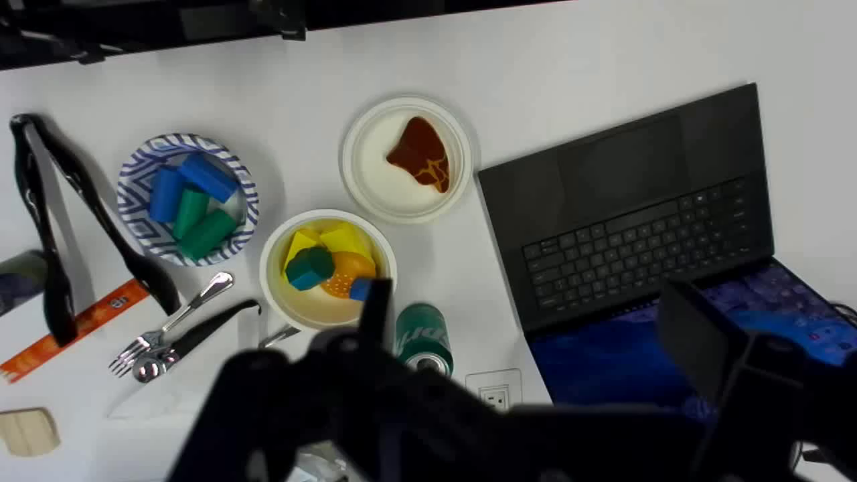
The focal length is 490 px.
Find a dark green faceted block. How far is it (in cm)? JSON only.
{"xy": [309, 268], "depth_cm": 54.6}
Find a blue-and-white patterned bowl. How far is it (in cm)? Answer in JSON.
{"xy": [137, 161], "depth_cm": 52.6}
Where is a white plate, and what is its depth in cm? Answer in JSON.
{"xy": [375, 177], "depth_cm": 59.3}
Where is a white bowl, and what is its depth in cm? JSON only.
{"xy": [288, 308], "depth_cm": 58.5}
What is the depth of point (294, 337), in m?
0.650
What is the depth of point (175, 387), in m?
0.654
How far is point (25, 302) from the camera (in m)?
0.554
